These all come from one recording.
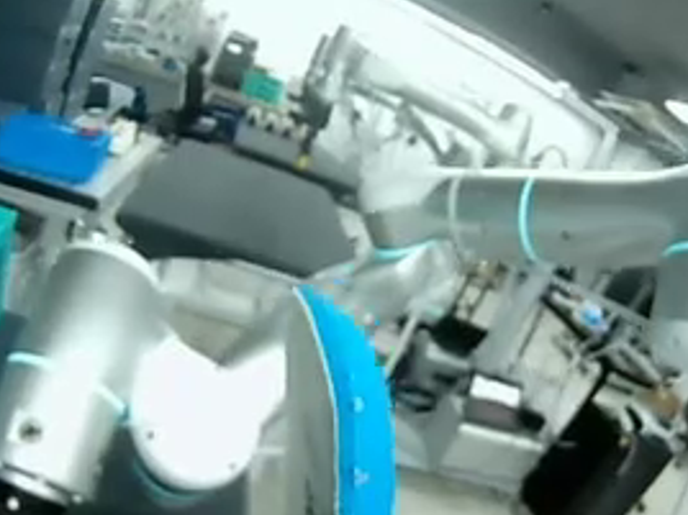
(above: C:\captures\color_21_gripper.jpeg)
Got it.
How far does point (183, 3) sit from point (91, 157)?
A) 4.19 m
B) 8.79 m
A) 4.19 m

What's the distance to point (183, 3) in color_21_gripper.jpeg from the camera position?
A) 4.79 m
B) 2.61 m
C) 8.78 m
A) 4.79 m

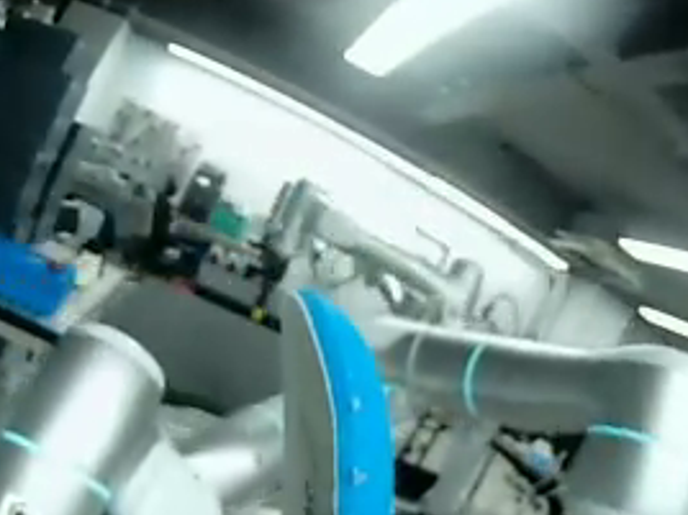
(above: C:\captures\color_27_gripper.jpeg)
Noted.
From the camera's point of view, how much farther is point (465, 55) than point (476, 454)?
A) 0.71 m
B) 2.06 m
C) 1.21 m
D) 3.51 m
B) 2.06 m

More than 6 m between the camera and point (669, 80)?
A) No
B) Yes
A) No

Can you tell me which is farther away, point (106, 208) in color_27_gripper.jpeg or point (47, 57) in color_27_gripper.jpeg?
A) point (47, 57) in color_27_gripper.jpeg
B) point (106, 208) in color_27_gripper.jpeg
B) point (106, 208) in color_27_gripper.jpeg

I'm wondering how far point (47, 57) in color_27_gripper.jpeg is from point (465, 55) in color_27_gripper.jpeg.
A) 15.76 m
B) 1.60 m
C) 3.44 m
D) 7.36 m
C) 3.44 m

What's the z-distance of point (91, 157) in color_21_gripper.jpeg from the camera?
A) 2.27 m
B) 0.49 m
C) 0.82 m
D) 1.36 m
D) 1.36 m

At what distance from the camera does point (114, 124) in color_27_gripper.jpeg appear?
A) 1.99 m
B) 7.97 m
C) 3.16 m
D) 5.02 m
D) 5.02 m

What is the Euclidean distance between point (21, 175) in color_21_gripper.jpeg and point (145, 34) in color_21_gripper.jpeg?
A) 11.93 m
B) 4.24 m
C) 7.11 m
B) 4.24 m

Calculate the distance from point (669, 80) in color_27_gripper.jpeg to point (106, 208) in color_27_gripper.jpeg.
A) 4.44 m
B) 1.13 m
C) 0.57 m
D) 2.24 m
A) 4.44 m

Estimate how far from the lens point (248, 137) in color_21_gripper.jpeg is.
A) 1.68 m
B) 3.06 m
B) 3.06 m

